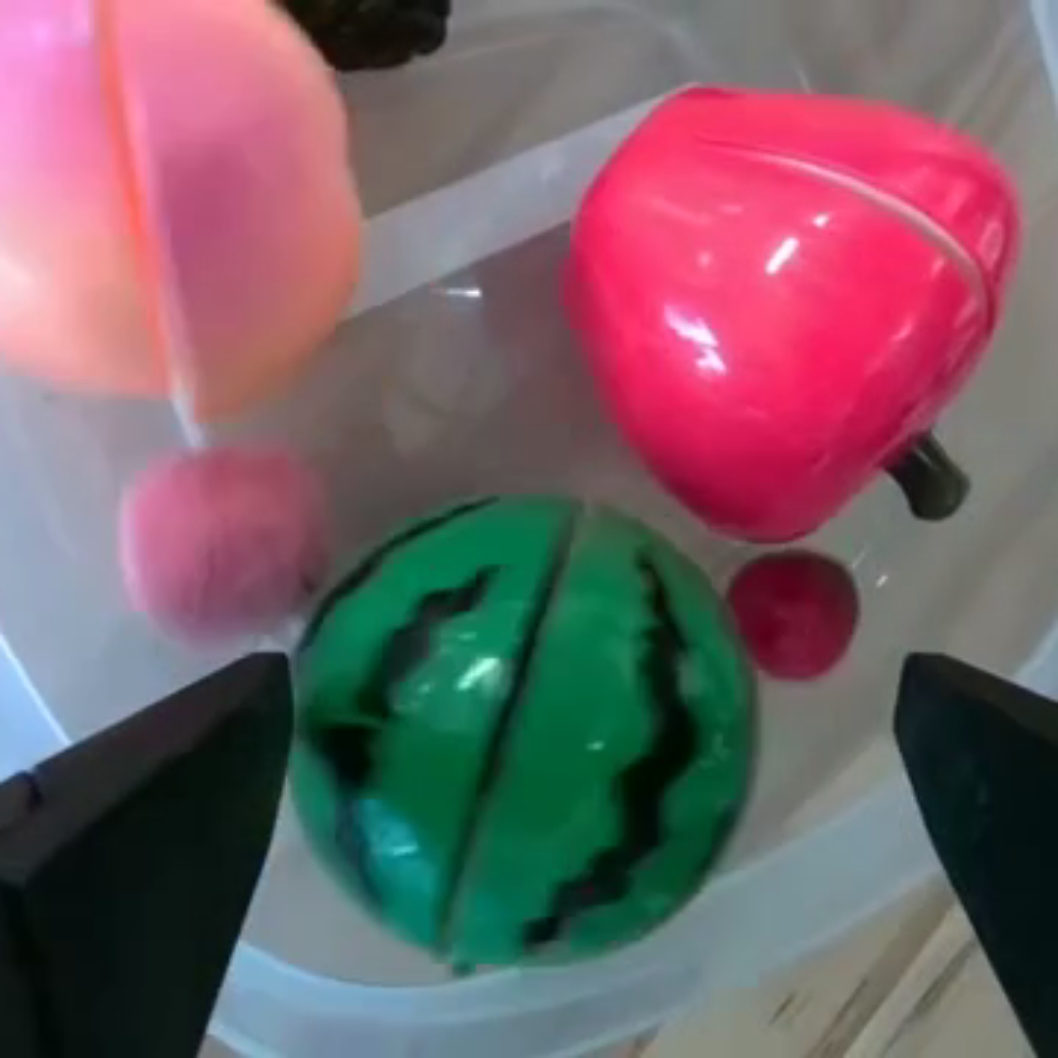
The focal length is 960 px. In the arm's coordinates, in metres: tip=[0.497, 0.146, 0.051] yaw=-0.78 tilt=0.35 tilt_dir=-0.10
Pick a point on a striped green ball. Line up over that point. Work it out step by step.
Striped green ball: at (524, 733)
Going straight down, the gripper lands at: (619, 704)
Offset right in the picture ≈ -0.012 m
Offset up in the picture ≈ -0.001 m
Picture right, in the arm's axes = (cos(yaw), sin(yaw)) = (cos(-0.78), sin(-0.78)) = (0.711, -0.703)
Picture up, in the arm's axes = (-sin(yaw), cos(yaw)) = (0.703, 0.711)
Move = offset right · picture right + offset up · picture up = -0.012 · (0.711, -0.703) + (-0.001) · (0.703, 0.711) = (-0.009, 0.008) m
Target = tip + move = (0.497, 0.146) + (-0.009, 0.008) = (0.488, 0.154) m
Length of the move = √((-0.009)² + 0.008²) = 0.012 m
Already lined up (within 0.02 m)? 0.012 < 0.02, so yes
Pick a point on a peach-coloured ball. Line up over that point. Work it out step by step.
Peach-coloured ball: at (113, 177)
Going straight down, the gripper lands at: (619, 704)
Offset right in the picture ≈ -0.052 m
Offset up in the picture ≈ 0.057 m
Picture right, in the arm's axes = (cos(yaw), sin(yaw)) = (cos(-0.78), sin(-0.78)) = (0.711, -0.703)
Picture up, in the arm's axes = (-sin(yaw), cos(yaw)) = (0.703, 0.711)
Move = offset right · picture right + offset up · picture up = -0.052 · (0.711, -0.703) + 0.057 · (0.703, 0.711) = (0.003, 0.077) m
Target = tip + move = (0.497, 0.146) + (0.003, 0.077) = (0.500, 0.223) m
Length of the move = √(0.003² + 0.077²) = 0.077 m
Already lined up (within 0.02 m)? 0.077 ≥ 0.02, so no
